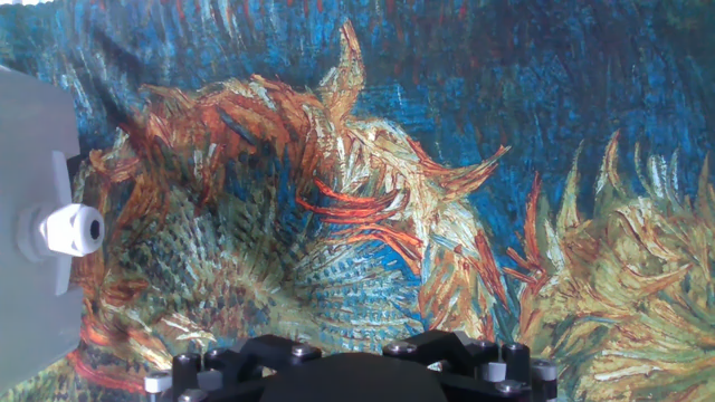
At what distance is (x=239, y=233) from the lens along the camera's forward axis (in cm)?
41.4

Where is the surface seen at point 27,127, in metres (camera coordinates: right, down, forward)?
(-0.177, -0.036, 0.268)

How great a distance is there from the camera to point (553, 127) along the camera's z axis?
0.421m

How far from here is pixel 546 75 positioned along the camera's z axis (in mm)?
421

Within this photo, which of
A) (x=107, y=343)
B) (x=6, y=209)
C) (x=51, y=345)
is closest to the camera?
(x=6, y=209)

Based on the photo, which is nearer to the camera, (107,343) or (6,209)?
(6,209)

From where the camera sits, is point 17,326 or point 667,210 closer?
point 17,326

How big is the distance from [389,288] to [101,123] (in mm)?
271

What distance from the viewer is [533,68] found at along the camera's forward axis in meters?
0.421

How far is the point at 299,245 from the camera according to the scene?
0.415m

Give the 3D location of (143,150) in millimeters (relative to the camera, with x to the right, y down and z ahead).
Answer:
(-177, -37, 412)

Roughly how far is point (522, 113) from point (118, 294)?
361 millimetres

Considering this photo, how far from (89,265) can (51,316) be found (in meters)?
0.136

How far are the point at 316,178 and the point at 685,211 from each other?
0.308 m

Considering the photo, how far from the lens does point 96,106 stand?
0.413 metres

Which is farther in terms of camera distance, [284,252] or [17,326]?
[284,252]

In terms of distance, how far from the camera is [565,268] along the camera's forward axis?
41.9 centimetres

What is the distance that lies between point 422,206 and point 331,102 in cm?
11.5

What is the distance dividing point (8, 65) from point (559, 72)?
1.484 ft

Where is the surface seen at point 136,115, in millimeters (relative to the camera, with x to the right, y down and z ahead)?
(-182, -66, 412)

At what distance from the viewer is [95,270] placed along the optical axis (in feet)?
1.342

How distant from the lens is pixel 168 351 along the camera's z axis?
41.1 cm

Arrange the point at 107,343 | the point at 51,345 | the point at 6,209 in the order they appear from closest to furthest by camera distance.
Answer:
the point at 6,209, the point at 51,345, the point at 107,343
